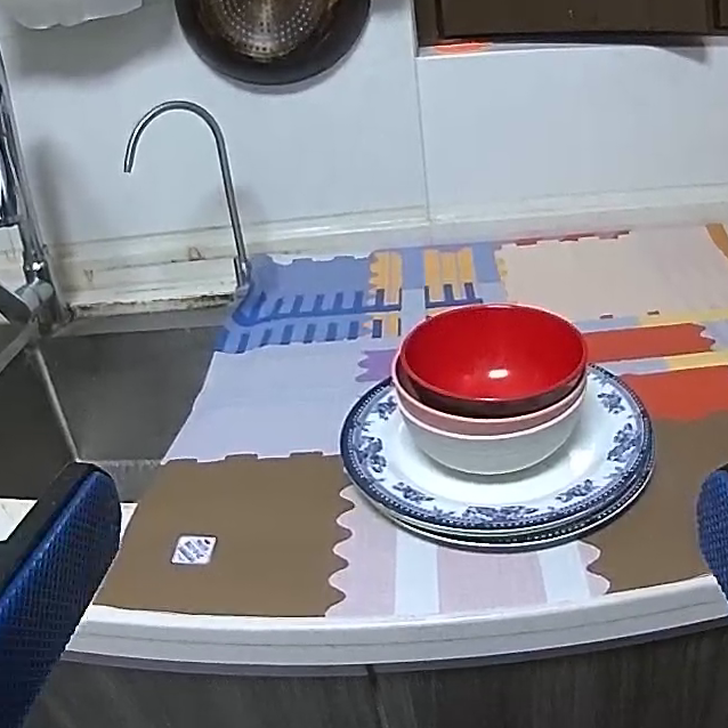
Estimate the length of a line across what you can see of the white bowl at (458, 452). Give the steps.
True span ≈ 9.8 cm
Opposite edges: (417, 446), (574, 427)
Span in pixels = sqrt((574 - 417)^2 + (446 - 427)^2) = 158 px
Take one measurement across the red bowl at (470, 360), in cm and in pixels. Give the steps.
True span ≈ 12.0 cm
Opposite edges: (397, 361), (587, 361)
Span in pixels = 587 - 397 = 190 px
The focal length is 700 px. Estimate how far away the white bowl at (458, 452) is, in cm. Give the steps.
Distance from the camera = focal length * true span / span in pixels = 700 * 9.8 / 158 = 43.4 cm
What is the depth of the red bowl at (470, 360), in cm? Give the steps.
Distance from the camera = focal length * true span / span in pixels = 700 * 12.0 / 190 = 44.2 cm
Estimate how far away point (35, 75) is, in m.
0.765
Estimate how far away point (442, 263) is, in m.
0.810
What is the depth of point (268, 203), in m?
0.837
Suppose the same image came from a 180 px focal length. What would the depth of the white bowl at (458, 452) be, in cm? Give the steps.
Distance from the camera = focal length * true span / span in pixels = 180 * 9.8 / 158 = 11.2 cm
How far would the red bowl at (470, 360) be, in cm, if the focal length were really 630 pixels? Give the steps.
Distance from the camera = focal length * true span / span in pixels = 630 * 12.0 / 190 = 39.8 cm
